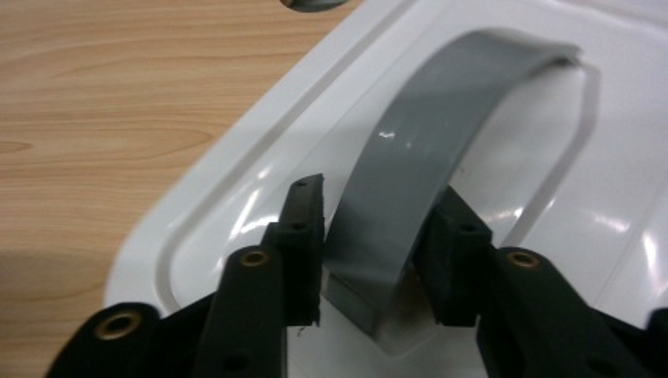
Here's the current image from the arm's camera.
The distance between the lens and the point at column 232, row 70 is 172 millimetres.
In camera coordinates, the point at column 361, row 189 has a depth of 95 millimetres.
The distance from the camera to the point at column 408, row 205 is 81 millimetres.
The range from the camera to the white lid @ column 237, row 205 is 138 millimetres.
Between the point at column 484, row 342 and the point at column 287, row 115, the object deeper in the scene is the point at column 287, row 115.
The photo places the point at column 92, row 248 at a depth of 139 millimetres.
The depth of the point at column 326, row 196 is 125 millimetres.
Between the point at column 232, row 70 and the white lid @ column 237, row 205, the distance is 76 millimetres.
